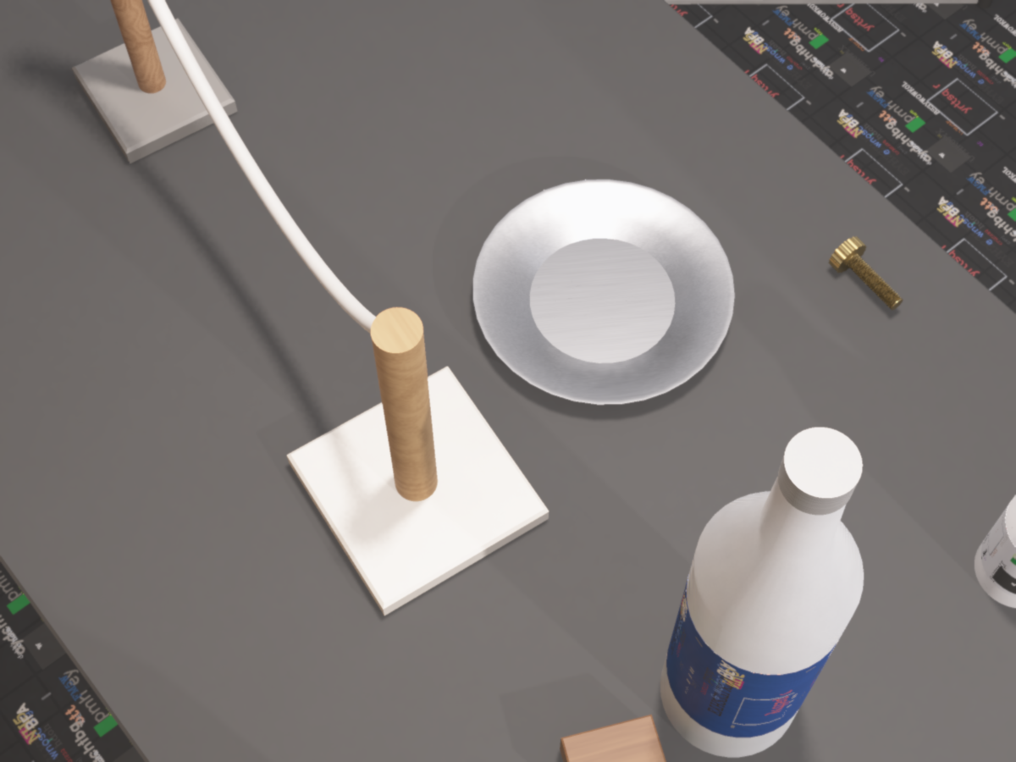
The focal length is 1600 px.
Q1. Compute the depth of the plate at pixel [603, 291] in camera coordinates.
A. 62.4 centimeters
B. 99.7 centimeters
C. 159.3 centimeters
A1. B

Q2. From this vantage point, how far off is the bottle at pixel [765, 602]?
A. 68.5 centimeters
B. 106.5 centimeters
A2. A

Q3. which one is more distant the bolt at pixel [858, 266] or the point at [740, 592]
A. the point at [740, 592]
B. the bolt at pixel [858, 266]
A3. B

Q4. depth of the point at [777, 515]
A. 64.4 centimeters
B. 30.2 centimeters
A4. A

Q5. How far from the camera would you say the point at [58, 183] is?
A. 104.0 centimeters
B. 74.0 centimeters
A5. A

